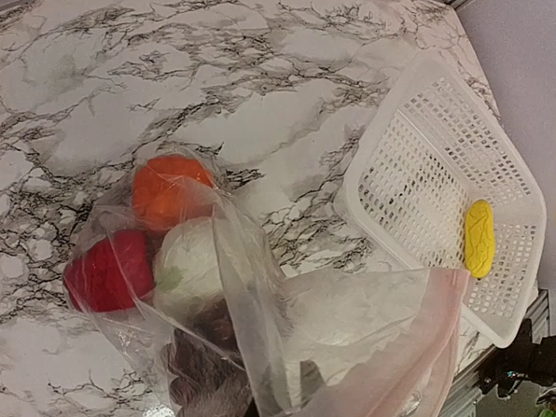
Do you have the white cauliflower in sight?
yes

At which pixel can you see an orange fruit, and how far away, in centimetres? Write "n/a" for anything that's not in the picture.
x=168, y=187, 25.5 cm

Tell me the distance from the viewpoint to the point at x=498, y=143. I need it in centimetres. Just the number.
37.2

